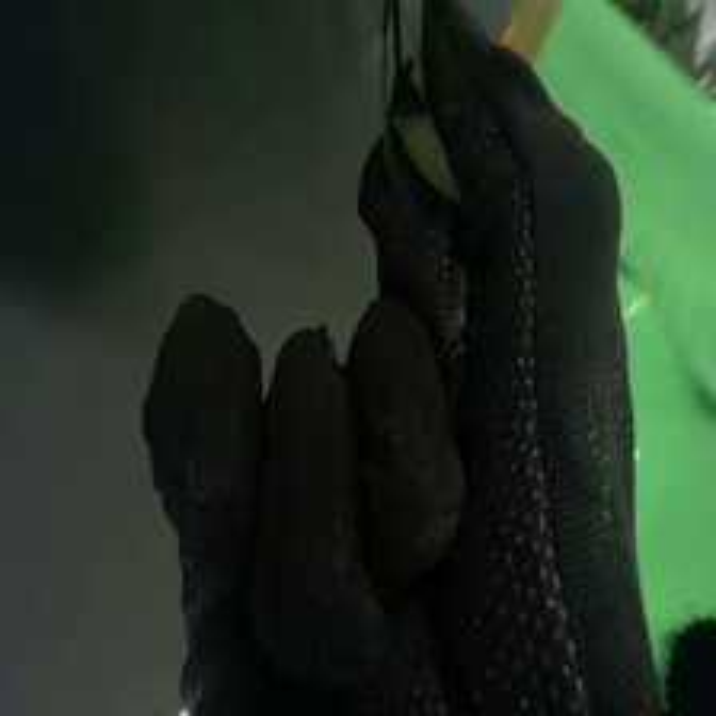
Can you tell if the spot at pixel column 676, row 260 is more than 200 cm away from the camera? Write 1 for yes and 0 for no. 0
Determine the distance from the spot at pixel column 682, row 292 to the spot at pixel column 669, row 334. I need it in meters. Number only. 0.073
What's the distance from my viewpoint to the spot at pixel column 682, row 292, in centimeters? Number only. 100.0
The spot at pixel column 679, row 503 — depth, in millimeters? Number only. 973
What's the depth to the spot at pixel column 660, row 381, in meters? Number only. 1.004
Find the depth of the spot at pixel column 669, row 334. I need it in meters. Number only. 1.003
